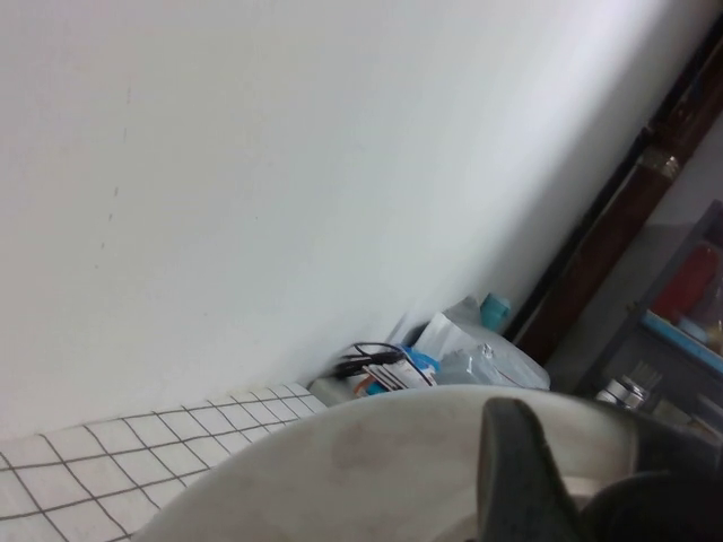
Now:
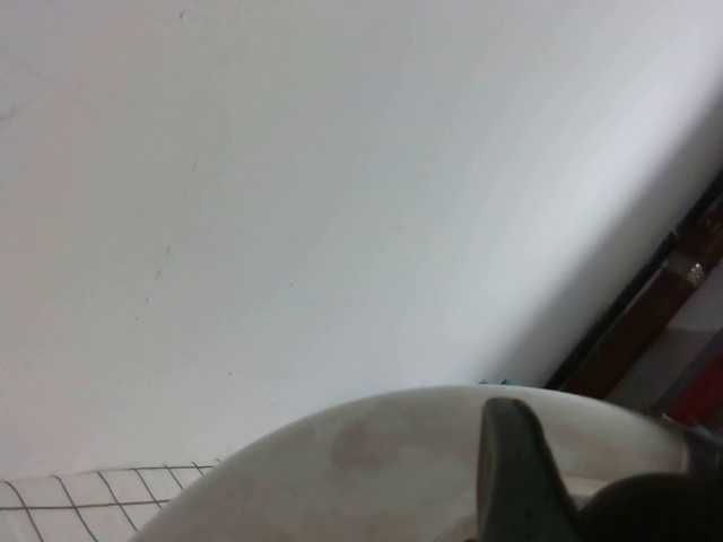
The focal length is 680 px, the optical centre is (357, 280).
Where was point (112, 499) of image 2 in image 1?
[102, 451]
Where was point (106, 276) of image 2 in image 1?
[55, 225]
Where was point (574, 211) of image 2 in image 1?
[543, 114]
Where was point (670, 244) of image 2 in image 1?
[644, 140]
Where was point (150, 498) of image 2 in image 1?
[142, 446]
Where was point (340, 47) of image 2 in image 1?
out of view
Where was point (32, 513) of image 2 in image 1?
[20, 473]
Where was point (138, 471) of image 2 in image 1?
[126, 420]
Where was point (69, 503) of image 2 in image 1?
[57, 459]
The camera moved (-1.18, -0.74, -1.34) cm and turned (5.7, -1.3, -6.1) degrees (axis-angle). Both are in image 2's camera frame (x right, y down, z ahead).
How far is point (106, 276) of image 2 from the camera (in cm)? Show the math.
Match in image 1: (55, 225)
Lens distortion: small
With the camera's turn undone = (55, 225) rotated by (-5.7, 1.3, 6.1) degrees = (79, 262)
Disparity in x = 79 - 106 = -27 px
Pixels from centre = 79 - 357 = -278 px
Depth = (focal length * move right - pixels from centre * move ahead) / disparity = (680 * (-1.18) - (-278) * (-1.34)) / (-27) = (-802.4 - 372.52) / (-27) = -1174.92 / (-27) = 43.5 cm
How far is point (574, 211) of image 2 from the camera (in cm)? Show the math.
Match in image 1: (543, 114)
Lens distortion: small
With the camera's turn undone = (543, 114) rotated by (-5.7, 1.3, 6.1) degrees = (569, 204)
Disparity in y = 204 - 211 = -7 px, too small to triangulate
Depth by eye: about 101.2 cm
